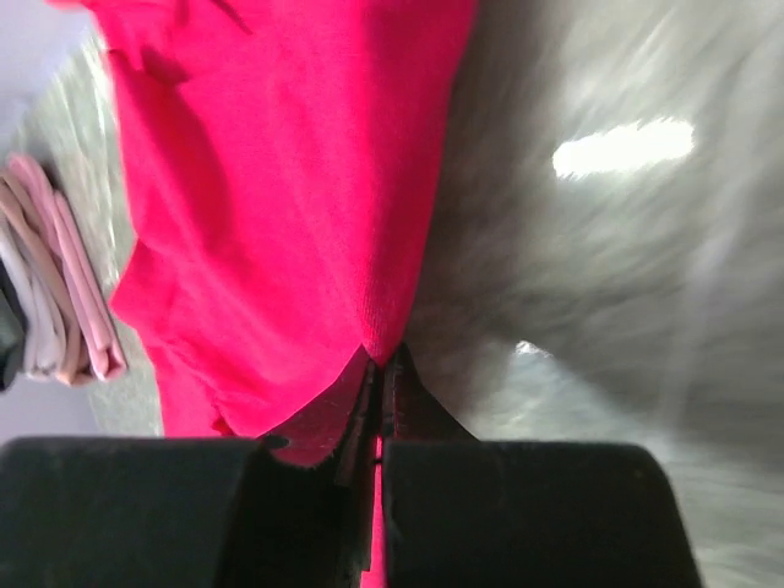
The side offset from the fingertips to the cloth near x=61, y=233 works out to 11.5 inches to the left.
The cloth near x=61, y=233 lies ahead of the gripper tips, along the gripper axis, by 8.7 inches.
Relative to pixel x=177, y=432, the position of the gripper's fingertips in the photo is higher.
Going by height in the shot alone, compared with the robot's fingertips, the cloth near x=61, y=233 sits higher.
